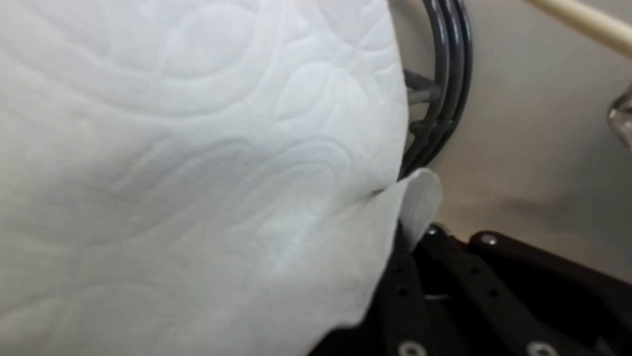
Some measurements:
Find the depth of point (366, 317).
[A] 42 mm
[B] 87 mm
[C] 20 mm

B

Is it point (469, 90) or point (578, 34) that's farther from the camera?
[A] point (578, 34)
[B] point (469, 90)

B

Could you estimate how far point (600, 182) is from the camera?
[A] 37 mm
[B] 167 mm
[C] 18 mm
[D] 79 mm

B

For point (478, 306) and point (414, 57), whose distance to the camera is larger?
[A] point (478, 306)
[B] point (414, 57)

B

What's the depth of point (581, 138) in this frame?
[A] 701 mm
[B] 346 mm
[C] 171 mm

C

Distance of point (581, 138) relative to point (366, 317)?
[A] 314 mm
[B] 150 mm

B

